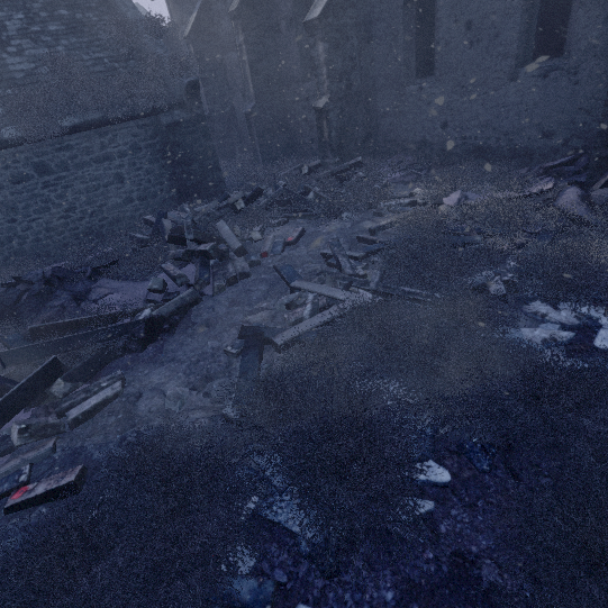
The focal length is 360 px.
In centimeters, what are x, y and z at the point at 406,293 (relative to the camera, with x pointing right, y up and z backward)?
(125, 11, -443)

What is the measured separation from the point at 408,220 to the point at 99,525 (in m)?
6.20

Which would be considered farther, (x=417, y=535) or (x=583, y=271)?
(x=583, y=271)

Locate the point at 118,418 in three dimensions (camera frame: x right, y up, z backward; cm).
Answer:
(-207, -129, -392)

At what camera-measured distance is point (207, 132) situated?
10.5 m

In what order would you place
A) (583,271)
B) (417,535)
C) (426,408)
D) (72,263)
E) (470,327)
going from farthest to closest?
1. (72,263)
2. (583,271)
3. (470,327)
4. (426,408)
5. (417,535)

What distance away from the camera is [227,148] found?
17.4 metres

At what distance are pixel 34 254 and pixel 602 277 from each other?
38.3ft

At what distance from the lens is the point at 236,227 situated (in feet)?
26.3

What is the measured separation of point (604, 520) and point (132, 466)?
3382 millimetres

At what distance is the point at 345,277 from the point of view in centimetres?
554

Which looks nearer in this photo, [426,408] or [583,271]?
[426,408]

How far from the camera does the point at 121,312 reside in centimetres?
560

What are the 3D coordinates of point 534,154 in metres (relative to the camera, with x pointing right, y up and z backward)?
(4.92, 3.17, -7.95)

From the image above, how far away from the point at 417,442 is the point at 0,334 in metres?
6.39

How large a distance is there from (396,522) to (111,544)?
6.49ft

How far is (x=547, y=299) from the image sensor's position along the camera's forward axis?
13.8 feet

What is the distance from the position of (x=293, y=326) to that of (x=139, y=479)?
7.89 ft

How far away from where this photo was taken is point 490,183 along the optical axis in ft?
24.4

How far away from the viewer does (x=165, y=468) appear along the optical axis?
3106mm

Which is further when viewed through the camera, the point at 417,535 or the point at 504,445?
the point at 504,445

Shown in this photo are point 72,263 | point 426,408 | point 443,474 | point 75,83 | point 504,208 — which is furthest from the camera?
point 75,83

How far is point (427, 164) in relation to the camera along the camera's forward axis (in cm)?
1002
